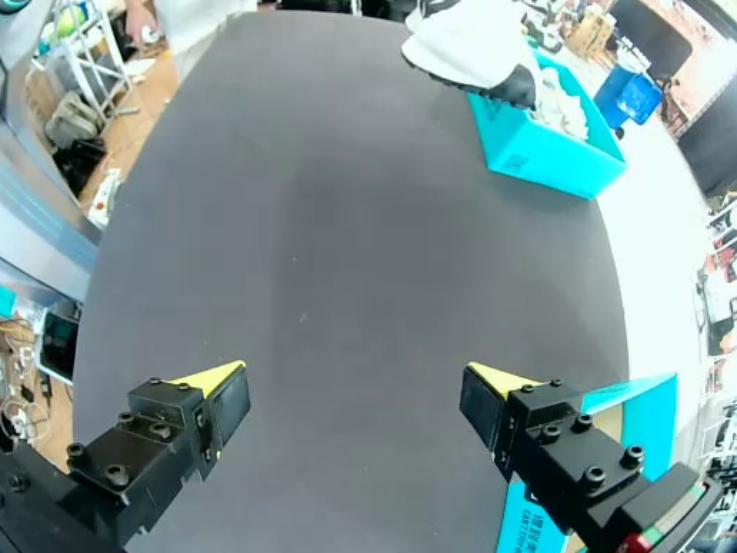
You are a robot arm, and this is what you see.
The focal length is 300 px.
How far away does the surface at (x=262, y=359) sit from the point where this was shot? (Unit: cm) Round it.
34
Farther one, the surface at (x=149, y=120) or the surface at (x=353, y=136)?
surface at (x=149, y=120)
quick q: the surface at (x=377, y=437) under 10 cm from the cam? (Y/N)
N
